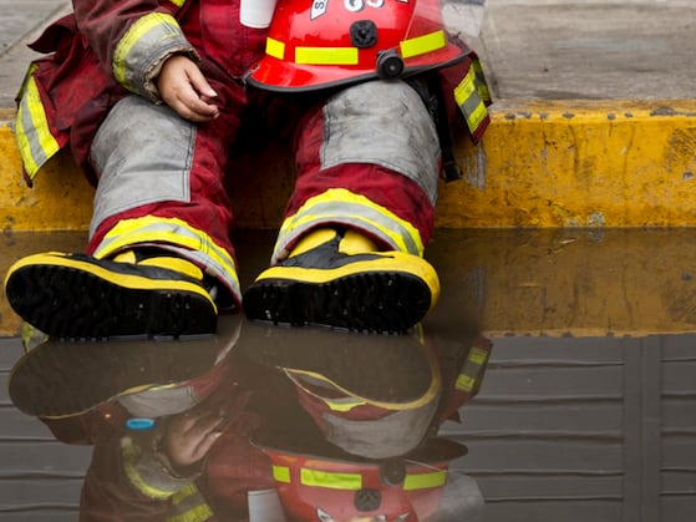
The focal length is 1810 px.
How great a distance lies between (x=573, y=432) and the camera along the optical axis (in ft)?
10.3

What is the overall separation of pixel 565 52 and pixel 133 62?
6.91 feet

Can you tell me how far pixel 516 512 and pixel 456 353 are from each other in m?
0.82

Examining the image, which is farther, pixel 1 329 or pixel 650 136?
pixel 650 136

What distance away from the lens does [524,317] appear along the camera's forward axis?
384 cm

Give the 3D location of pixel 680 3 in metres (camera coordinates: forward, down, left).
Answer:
(6.76, -0.96, -1.24)

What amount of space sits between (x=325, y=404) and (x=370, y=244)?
0.56m

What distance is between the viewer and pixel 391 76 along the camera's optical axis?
3962 millimetres

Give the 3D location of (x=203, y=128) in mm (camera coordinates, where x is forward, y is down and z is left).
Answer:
(4011, -294, 322)

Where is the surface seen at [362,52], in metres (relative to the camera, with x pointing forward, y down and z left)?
(3.94, -0.45, -0.03)

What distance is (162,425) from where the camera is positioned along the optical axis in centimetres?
313

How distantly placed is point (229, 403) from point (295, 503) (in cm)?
49

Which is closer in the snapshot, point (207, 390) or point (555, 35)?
point (207, 390)

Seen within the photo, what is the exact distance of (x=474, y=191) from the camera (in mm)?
4571

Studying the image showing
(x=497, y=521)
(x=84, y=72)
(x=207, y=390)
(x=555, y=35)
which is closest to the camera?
(x=497, y=521)

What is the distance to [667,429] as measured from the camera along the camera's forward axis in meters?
3.17

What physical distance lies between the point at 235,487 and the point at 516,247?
1743mm

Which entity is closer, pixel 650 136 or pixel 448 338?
pixel 448 338

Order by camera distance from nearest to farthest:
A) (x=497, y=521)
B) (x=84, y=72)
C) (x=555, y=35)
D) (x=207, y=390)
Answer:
1. (x=497, y=521)
2. (x=207, y=390)
3. (x=84, y=72)
4. (x=555, y=35)

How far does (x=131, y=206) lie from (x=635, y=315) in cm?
109

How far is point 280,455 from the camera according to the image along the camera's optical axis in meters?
2.98

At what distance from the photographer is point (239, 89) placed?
13.5ft

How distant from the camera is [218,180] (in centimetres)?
391
